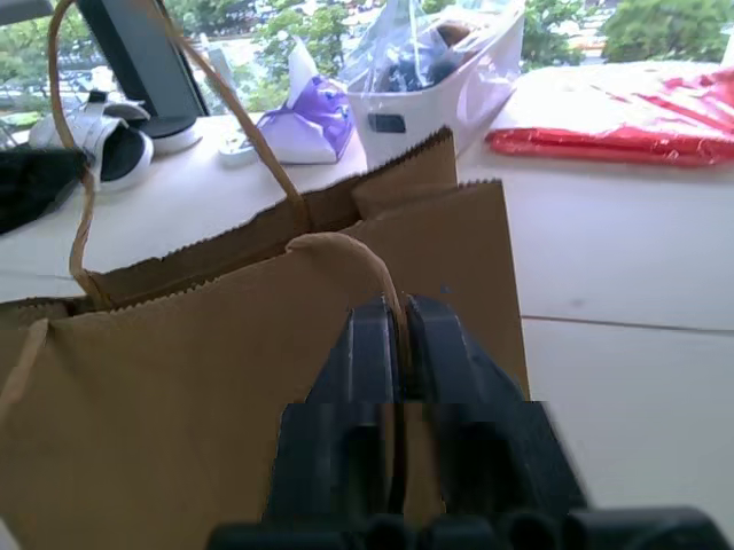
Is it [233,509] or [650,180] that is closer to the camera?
[233,509]

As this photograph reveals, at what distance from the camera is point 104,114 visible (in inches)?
23.55

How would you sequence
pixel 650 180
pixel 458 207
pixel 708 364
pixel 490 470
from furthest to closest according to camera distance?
1. pixel 650 180
2. pixel 708 364
3. pixel 458 207
4. pixel 490 470

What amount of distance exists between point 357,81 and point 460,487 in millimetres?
427

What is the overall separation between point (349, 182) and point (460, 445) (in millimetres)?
147

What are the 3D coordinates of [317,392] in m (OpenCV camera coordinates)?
(-0.007, 0.019, 0.072)

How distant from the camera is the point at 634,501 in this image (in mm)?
195

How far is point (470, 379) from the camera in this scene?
71 mm

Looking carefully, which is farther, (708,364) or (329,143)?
(329,143)

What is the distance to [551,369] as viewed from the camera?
25.0cm

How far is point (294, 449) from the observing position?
6.4cm

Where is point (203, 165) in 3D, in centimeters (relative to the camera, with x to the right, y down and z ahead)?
(-20.3, -14.1, 58.2)

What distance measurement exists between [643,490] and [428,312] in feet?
0.59

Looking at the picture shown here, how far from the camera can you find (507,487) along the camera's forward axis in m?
0.06

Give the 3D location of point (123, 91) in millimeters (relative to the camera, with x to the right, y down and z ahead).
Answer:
(-513, -397, 966)

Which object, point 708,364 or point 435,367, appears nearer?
point 435,367

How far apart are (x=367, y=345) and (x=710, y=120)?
0.43 meters

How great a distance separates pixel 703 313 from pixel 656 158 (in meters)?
0.18

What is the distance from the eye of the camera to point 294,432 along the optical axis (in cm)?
6.6

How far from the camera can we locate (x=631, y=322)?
0.26 meters

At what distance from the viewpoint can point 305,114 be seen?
50.9 cm

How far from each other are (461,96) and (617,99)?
16.0 centimetres

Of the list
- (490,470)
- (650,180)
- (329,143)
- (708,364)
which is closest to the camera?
(490,470)
